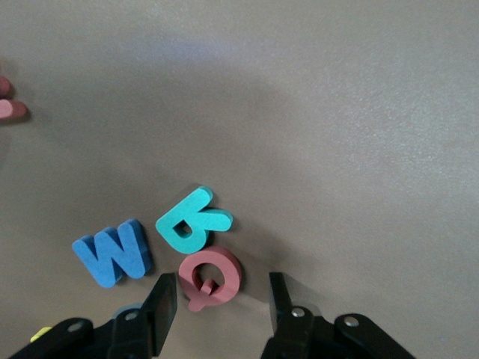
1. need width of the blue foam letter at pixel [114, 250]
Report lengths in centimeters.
3.5cm.
